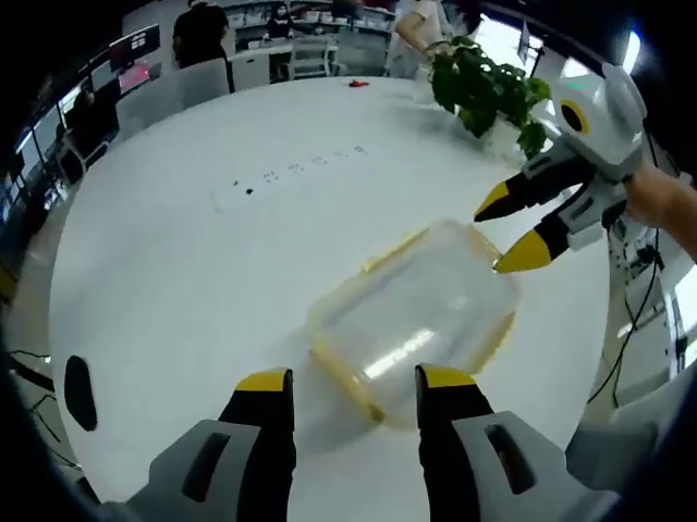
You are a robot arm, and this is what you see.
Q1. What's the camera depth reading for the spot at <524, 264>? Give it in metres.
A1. Around 0.140 m.

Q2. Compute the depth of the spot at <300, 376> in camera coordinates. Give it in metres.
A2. Around 0.180 m.

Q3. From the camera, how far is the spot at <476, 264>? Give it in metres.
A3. Around 0.275 m.

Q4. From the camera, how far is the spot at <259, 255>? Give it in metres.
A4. Around 0.239 m.

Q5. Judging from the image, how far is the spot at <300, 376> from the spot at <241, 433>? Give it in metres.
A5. Around 0.139 m.

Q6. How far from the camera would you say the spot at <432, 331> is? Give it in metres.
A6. Around 0.219 m.

